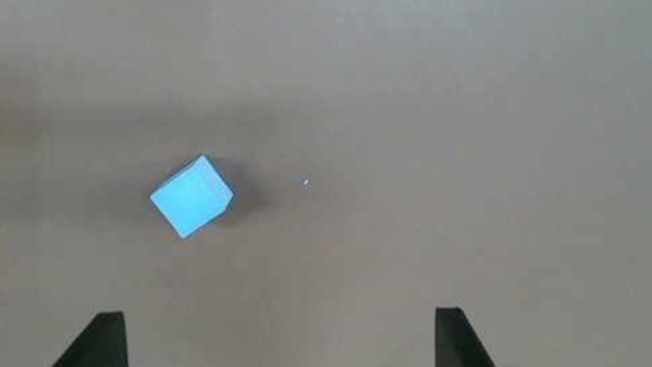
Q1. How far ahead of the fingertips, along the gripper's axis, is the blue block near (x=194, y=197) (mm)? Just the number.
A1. 407

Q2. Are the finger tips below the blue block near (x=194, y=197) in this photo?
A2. yes

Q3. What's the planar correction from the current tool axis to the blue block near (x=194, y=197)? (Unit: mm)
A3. 119 to the left, 63 down

